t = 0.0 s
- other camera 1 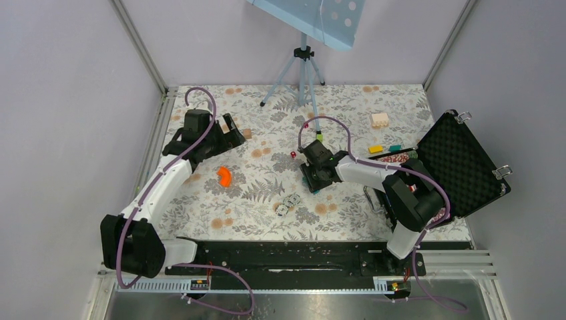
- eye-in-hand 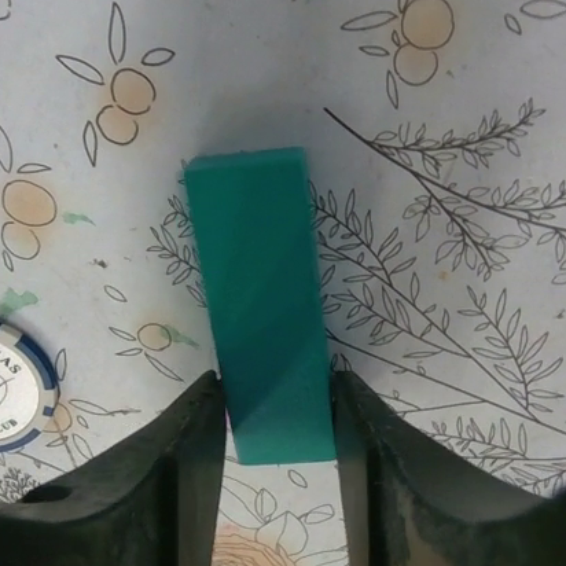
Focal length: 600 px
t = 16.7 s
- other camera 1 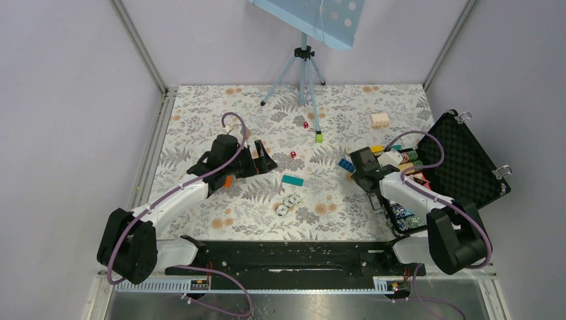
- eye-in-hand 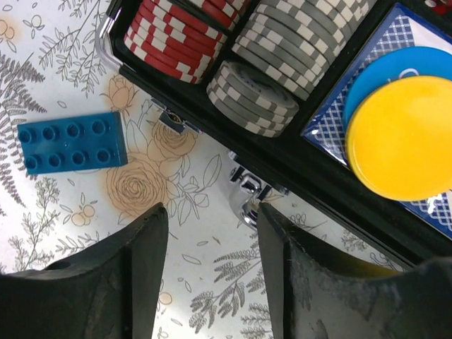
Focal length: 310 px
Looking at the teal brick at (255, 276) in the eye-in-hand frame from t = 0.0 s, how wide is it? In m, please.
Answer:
0.025 meters
